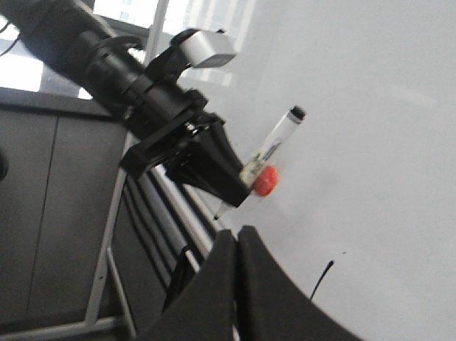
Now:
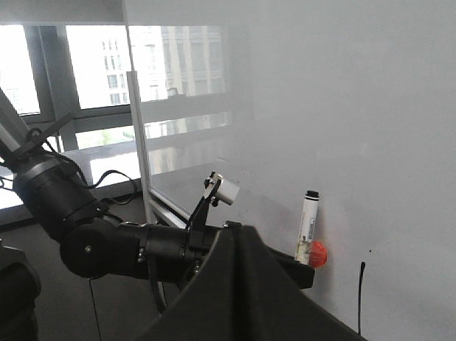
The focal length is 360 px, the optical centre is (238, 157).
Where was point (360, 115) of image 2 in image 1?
[391, 123]
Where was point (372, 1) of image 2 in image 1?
[453, 15]
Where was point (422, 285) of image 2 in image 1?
[385, 300]
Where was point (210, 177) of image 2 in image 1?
moved
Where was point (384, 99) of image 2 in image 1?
[423, 116]
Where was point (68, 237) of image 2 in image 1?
moved
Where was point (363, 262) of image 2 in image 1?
[332, 261]
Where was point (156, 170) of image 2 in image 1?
hidden
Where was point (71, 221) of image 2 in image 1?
moved
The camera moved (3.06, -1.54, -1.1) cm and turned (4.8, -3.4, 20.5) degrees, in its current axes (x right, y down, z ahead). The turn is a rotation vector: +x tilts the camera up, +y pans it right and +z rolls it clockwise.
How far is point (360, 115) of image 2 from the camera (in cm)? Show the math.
Match in image 1: (391, 123)
Lens distortion: small
With the camera's turn undone = (391, 123) rotated by (-4.8, 3.4, -20.5) degrees = (398, 96)
Parallax in x = 398 - 360 = 38 px
Pixels from centre = 398 - 238 = 160 px
Depth = (focal length * move right - pixels from centre * move ahead) / parallax = (360 * 3.06 - 160 * (-1.1)) / 38 = (1101.6 - (-176)) / 38 = 1277.6 / 38 = 33.6 cm
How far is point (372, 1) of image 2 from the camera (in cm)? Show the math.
Match in image 1: (453, 15)
Lens distortion: small
With the camera's turn undone = (453, 15) rotated by (-4.8, 3.4, -20.5) degrees = (415, -25)
Parallax in x = 415 - 372 = 43 px
Pixels from centre = 415 - 238 = 177 px
Depth = (focal length * move right - pixels from centre * move ahead) / parallax = (360 * 3.06 - 177 * (-1.1)) / 43 = (1101.6 - (-194.7)) / 43 = 1296.3 / 43 = 30.1 cm
